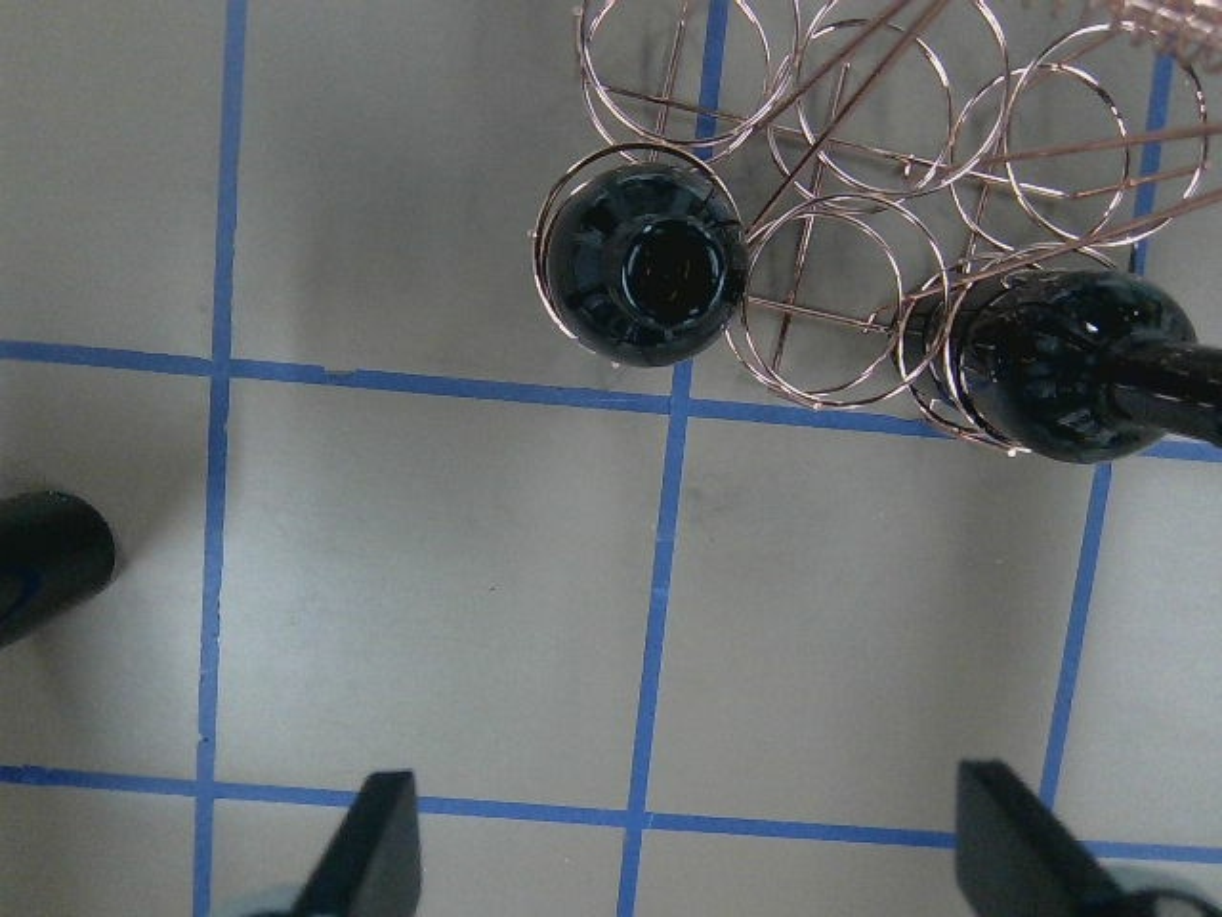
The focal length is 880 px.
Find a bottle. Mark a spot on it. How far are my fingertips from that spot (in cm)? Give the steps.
Where the fingertips would meet: pixel (682, 784), depth ~ 16.0 cm
Bottle: pixel (646, 249), depth ~ 21.0 cm
Ahead = object depth - fingertip depth = 21.0 - 16.0 = 5.0 cm
Right of the fingertips ~ -0.5 cm
Down from the fingertips ~ -10.8 cm
Straight-line distance = sqrt(ahead**2 + right**2 + down**2) = sqrt(5.0**2 + (-0.5)**2 + (-10.8)**2) = 11.9 cm
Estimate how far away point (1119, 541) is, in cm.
48.8
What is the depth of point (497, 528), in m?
0.48
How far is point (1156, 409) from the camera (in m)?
0.26
